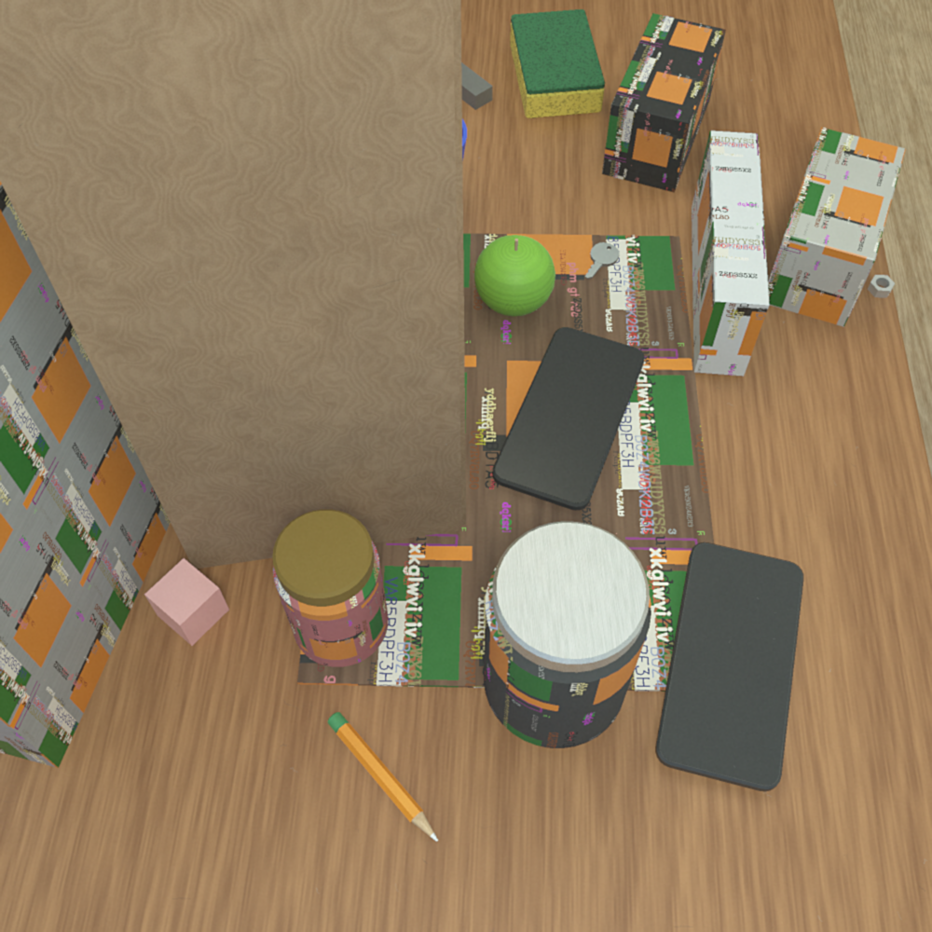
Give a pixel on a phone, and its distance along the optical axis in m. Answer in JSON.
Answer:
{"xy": [732, 667], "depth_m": 0.663}

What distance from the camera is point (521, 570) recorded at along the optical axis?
1.829ft

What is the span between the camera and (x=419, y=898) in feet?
1.978

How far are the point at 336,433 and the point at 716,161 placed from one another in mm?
383

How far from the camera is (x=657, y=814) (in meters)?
0.627

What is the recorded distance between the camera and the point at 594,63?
0.934 metres

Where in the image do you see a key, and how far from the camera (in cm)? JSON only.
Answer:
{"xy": [602, 257], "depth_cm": 84.9}

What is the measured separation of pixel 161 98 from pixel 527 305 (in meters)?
0.424

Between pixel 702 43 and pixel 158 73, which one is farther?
pixel 702 43

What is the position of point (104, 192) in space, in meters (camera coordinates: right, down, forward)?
(-0.146, -0.111, 0.432)

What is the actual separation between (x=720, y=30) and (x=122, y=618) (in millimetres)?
665

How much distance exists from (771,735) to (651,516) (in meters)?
0.165

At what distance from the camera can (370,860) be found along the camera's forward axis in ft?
2.014

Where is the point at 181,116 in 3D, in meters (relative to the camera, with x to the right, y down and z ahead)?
(-0.108, -0.133, 0.407)

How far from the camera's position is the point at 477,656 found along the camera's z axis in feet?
2.219

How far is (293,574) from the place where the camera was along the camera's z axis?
59.1cm

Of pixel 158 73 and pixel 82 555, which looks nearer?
pixel 158 73

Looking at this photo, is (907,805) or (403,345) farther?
(907,805)

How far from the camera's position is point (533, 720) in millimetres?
606
